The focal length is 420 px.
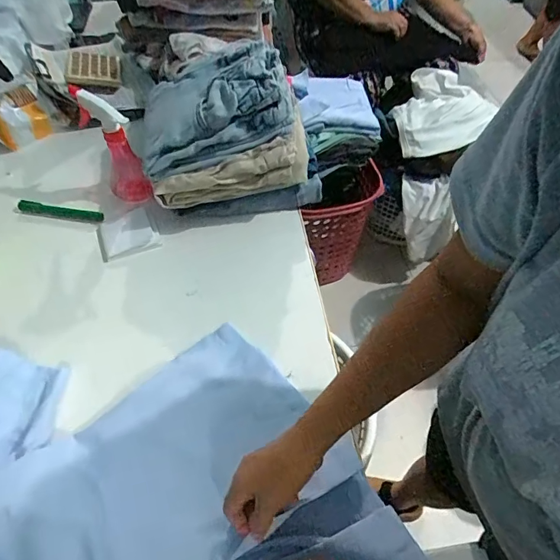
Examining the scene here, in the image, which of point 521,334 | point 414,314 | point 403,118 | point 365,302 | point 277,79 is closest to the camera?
point 521,334

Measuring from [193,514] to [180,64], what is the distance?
0.728 meters

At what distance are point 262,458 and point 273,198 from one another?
0.416 metres

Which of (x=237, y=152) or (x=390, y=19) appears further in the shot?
(x=390, y=19)

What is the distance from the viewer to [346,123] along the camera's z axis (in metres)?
1.097

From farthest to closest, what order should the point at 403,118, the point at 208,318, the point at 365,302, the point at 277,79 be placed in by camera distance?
the point at 365,302
the point at 403,118
the point at 208,318
the point at 277,79

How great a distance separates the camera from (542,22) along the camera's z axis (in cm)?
203.8

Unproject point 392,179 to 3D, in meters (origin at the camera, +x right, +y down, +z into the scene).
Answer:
(0.363, -0.325, 1.374)

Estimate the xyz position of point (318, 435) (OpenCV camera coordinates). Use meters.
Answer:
(0.035, 0.142, 0.387)

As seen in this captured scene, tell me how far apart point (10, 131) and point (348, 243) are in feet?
2.962

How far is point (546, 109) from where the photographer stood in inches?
8.96

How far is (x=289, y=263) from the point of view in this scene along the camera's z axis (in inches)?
26.07

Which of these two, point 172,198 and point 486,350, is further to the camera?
point 172,198

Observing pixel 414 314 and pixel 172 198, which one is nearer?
pixel 414 314

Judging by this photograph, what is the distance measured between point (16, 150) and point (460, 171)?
0.835 m

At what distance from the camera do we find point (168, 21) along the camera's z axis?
2.738 ft

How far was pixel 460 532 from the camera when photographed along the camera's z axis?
1.040m

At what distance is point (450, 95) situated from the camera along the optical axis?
1.364 meters

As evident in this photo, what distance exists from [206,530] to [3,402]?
28.5 centimetres

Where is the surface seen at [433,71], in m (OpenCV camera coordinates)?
(0.499, -0.680, 1.383)

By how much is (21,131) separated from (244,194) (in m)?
0.491

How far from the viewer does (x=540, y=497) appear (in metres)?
0.276

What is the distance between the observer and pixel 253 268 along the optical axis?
666mm
